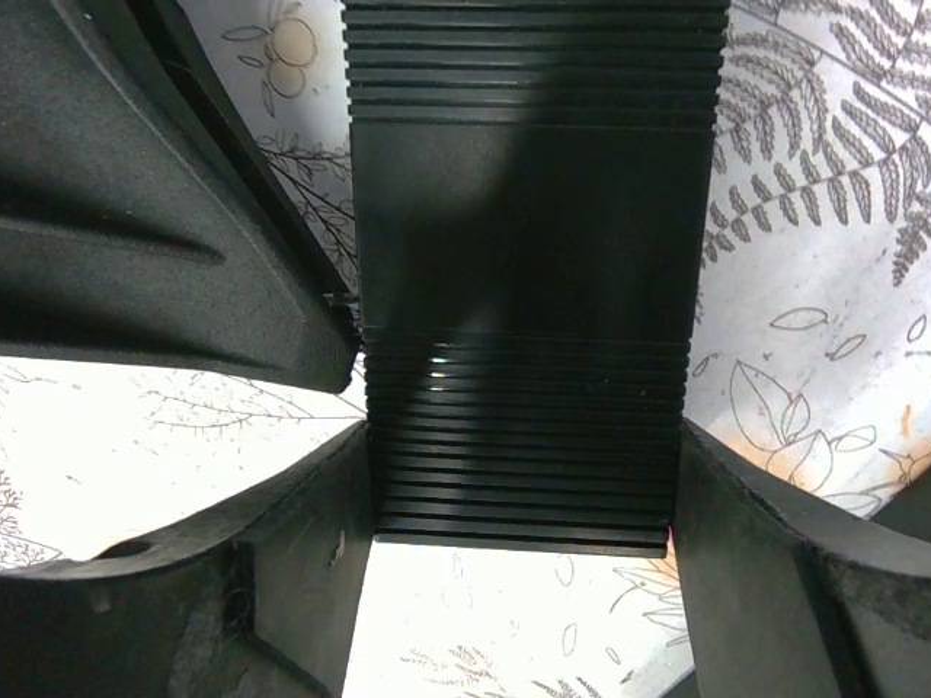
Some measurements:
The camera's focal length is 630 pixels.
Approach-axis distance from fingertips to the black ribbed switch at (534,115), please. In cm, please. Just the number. 2.0
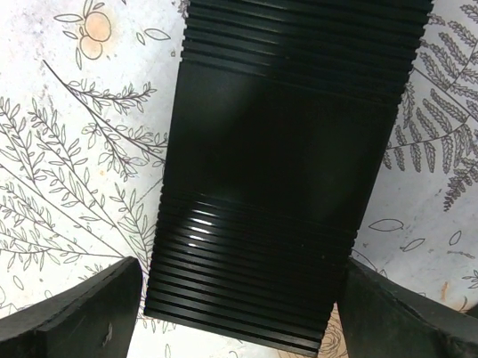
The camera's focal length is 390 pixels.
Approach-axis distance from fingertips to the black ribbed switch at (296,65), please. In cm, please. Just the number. 2.0
